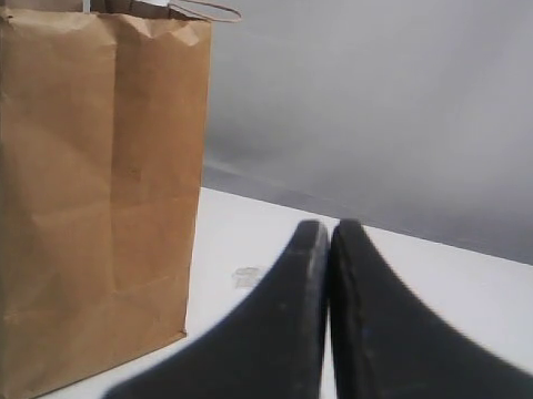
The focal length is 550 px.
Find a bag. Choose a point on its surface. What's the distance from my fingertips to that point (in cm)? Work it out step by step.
Where the fingertips would meet: pixel (327, 288), depth ≈ 12.0 cm
Bag: pixel (86, 102), depth ≈ 36.0 cm
Forward = object depth - fingertip depth = 36.0 - 12.0 = 24.0 cm
Right of the fingertips ≈ -15.5 cm
Down from the fingertips ≈ -5.5 cm
Total distance = √(forward² + right² + down²) = √(24.0² + (-15.5)² + (-5.5)²) = 29.1 cm
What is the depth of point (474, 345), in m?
0.07
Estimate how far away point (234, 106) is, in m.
0.89
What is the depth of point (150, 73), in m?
0.38
